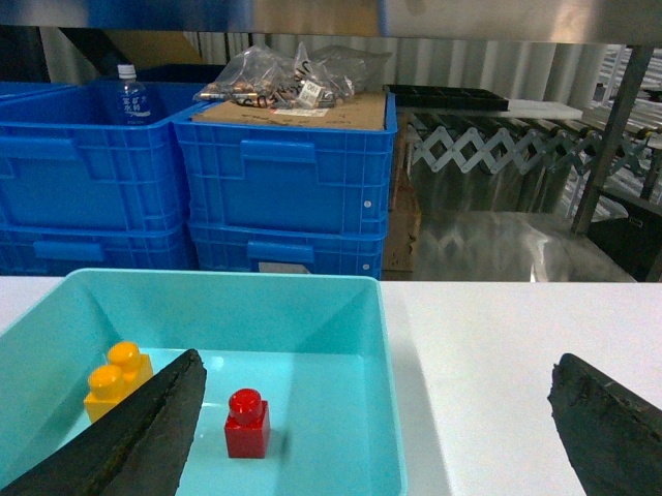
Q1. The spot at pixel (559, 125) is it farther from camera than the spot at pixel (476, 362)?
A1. Yes.

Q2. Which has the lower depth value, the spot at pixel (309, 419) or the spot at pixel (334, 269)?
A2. The spot at pixel (309, 419).

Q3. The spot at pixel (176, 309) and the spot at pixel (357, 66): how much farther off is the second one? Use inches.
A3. Roughly 16.4 in.

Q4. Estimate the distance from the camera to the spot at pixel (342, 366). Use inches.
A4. Roughly 17.7 in.

